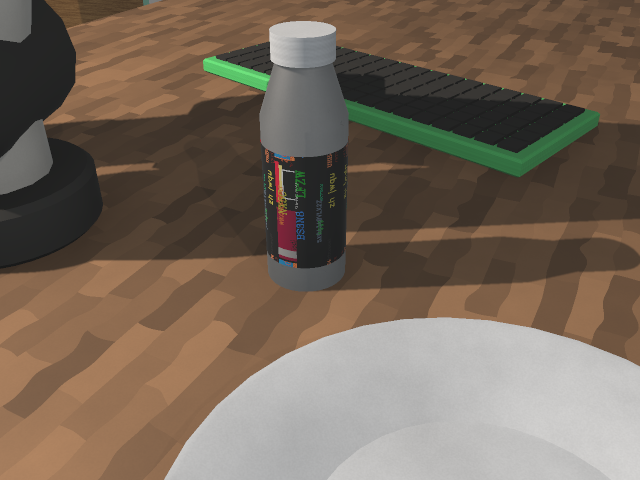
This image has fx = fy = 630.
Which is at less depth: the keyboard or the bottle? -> bottle
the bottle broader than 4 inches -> no
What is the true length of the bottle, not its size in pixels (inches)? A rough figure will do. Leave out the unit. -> 5
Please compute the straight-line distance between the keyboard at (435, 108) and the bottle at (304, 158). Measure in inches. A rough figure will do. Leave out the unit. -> 10
